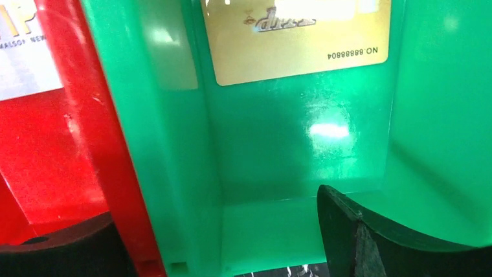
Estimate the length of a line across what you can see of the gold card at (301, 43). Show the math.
True size ≈ 8.8 cm
Endpoints: (209, 43), (388, 43)
Apparent size = 388 - 209 = 179 px
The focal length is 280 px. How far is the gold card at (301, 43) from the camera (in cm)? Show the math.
Depth = focal length × true size / apparent size = 280 × 8.8 / 179 = 13.8 cm
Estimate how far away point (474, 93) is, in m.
0.11
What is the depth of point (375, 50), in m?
0.14
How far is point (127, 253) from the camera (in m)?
0.09
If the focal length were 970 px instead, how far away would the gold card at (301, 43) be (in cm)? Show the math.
Depth = focal length × true size / apparent size = 970 × 8.8 / 179 = 47.7 cm
